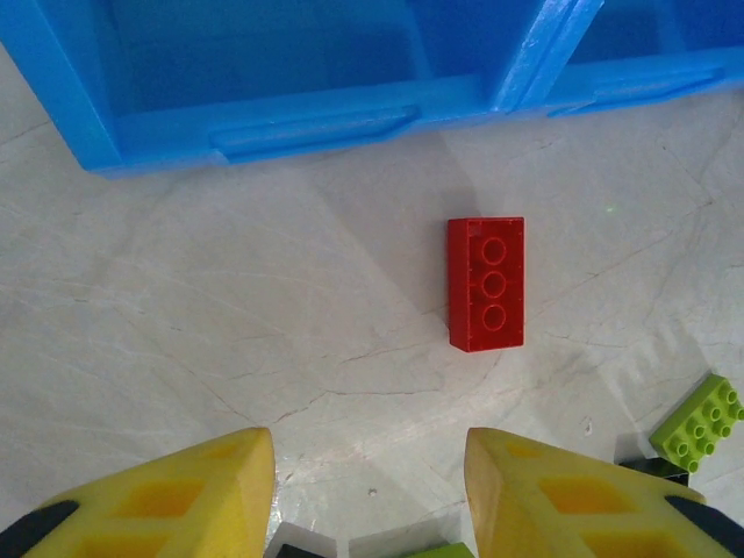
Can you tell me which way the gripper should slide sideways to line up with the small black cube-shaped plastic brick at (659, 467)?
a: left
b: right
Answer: b
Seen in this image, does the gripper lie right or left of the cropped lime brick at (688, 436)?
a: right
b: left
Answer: b
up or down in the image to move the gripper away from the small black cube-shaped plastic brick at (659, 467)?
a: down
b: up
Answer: b
